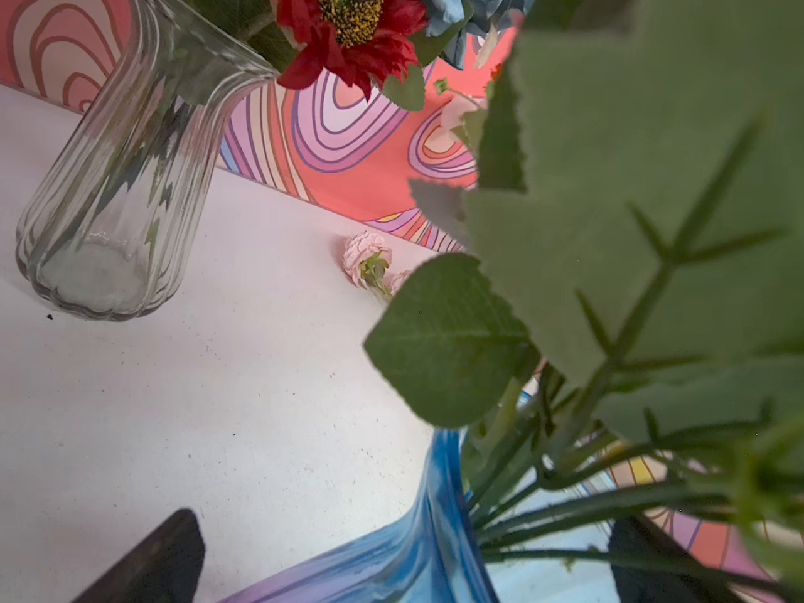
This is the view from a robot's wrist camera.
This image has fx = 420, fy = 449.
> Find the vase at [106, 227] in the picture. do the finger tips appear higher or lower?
lower
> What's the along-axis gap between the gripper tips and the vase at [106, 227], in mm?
197
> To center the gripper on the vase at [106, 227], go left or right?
left
